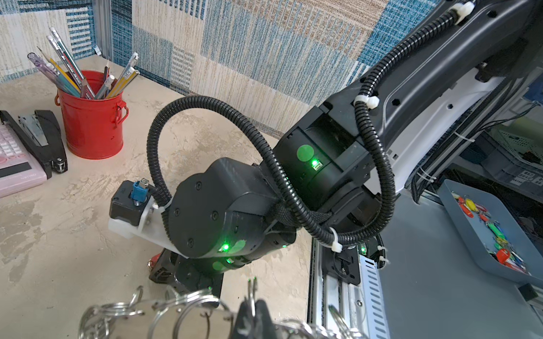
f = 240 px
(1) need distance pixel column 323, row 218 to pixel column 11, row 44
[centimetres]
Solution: 72.5 cm
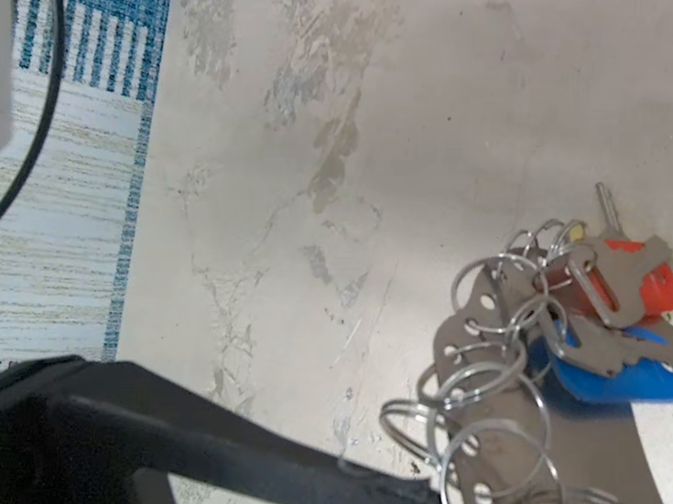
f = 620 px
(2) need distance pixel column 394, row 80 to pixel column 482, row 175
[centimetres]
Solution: 9.0 cm
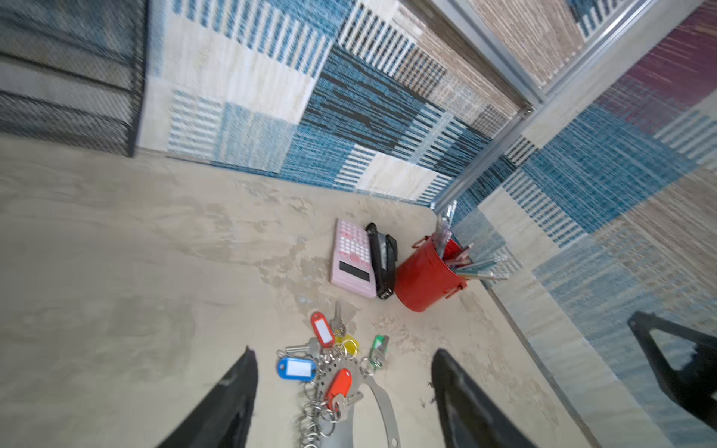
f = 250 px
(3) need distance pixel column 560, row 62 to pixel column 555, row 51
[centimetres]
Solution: 4.5 cm
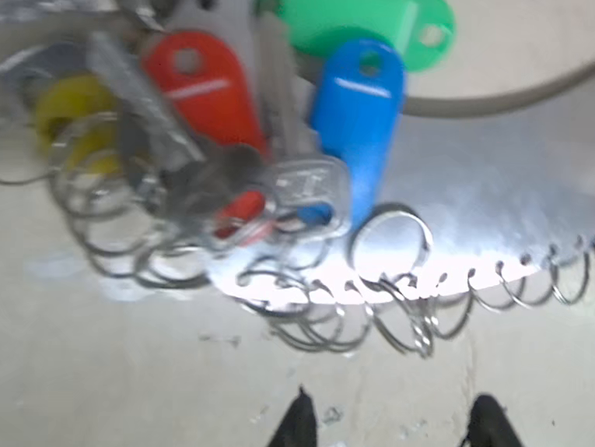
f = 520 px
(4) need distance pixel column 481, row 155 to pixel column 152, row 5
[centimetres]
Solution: 9.6 cm
